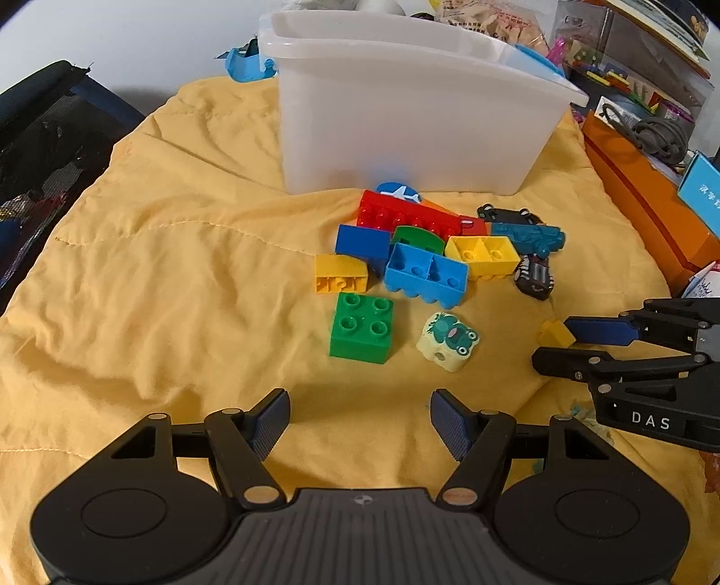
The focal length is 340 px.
1. What distance separates the yellow quilted cloth at column 171, row 252 from the camera? Answer "can't see it" if you can't see it.
From the viewpoint of this photo, the yellow quilted cloth at column 171, row 252 is 7.7 inches away.
2. Does the photo show a dark blue brick?
Yes
3. is there a green four-stud brick here
Yes
4. Locate the frog-print block and estimate the distance from the camera (inches). Answer "can't see it" if you can't see it.
column 448, row 338, 6.8 inches
